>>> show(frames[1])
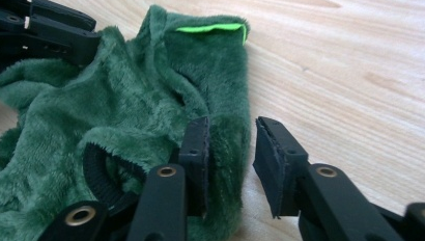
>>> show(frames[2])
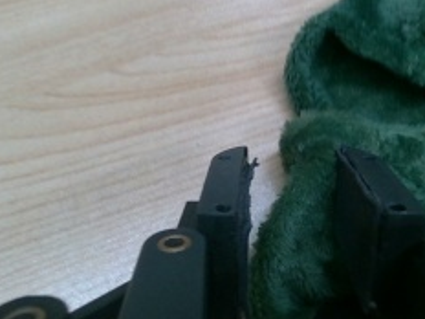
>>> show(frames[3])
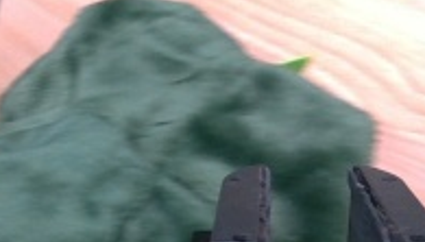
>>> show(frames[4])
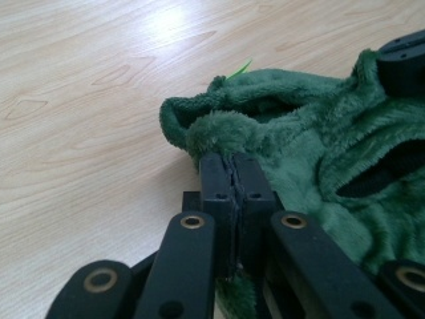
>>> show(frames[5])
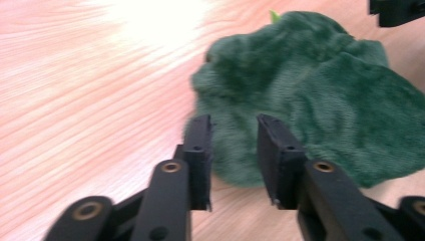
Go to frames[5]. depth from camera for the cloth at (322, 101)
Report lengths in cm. 15.5cm from the camera.
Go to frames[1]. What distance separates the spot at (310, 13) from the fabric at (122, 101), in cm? roughly 14.7cm
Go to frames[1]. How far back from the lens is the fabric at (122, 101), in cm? It's roughly 14.2cm from the lens.
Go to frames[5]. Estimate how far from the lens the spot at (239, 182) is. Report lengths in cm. The depth is 13.2cm.
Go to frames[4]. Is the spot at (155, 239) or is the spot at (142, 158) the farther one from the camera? That would be the spot at (142, 158).
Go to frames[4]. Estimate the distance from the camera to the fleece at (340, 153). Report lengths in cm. That's 15.7cm.
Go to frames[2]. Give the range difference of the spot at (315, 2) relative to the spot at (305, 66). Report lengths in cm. 2.9cm behind.
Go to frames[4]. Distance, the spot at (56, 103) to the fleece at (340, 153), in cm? It's about 20.4cm.
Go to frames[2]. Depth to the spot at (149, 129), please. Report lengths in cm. Somewhere near 13.0cm.
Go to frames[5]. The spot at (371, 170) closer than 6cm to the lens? No.
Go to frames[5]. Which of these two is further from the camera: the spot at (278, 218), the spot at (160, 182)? My answer is the spot at (278, 218).
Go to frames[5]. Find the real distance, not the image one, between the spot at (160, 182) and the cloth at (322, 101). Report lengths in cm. Somewhere around 13.5cm.
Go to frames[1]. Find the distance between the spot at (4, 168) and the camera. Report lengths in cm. Depth: 12.4cm.
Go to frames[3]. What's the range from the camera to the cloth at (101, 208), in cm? Around 14.5cm.
